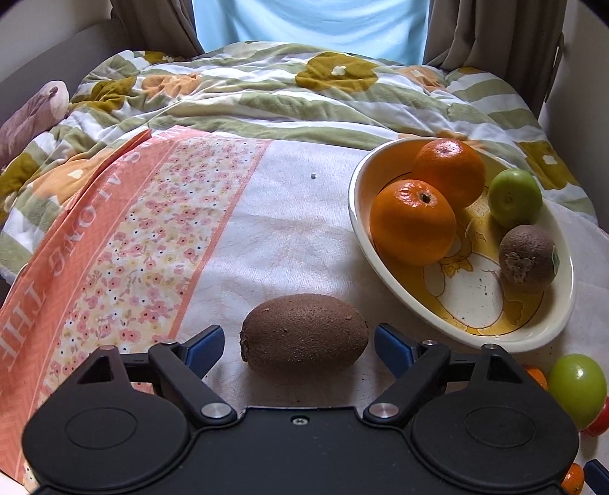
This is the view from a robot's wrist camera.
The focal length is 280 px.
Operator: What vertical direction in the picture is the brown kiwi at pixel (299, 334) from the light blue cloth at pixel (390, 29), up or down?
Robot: down
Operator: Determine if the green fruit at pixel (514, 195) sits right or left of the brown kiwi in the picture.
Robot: right
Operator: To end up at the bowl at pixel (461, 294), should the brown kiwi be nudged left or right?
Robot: right
